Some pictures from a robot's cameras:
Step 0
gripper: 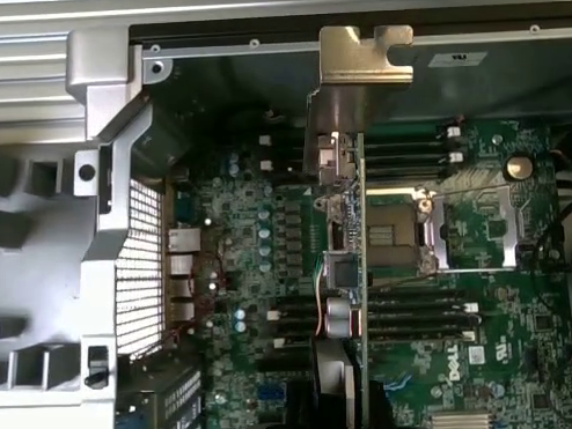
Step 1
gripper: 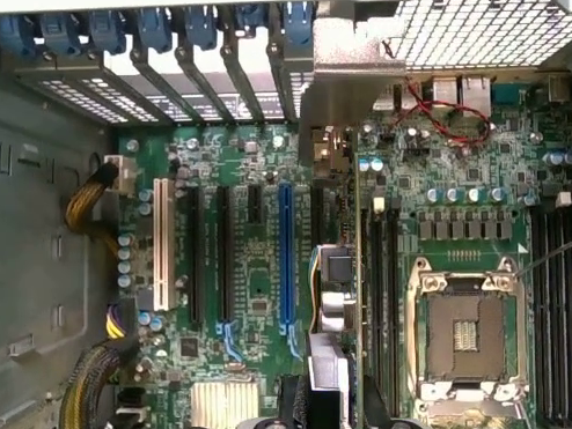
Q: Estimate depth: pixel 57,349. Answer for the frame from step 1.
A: 25.4 centimetres or so.
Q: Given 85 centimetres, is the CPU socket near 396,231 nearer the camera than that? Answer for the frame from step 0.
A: Yep
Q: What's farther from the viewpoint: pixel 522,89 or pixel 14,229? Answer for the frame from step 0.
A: The more distant is pixel 14,229.
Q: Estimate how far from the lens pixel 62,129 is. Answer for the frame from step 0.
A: That's 40.7 centimetres.
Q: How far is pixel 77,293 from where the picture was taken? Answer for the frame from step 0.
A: The camera is 38.3 centimetres from pixel 77,293.
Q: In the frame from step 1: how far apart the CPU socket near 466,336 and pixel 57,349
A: Close to 24.9 centimetres.
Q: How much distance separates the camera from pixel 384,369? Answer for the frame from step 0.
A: Close to 34.6 centimetres.
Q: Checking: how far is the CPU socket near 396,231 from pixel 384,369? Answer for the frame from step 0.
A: roughly 10.7 centimetres
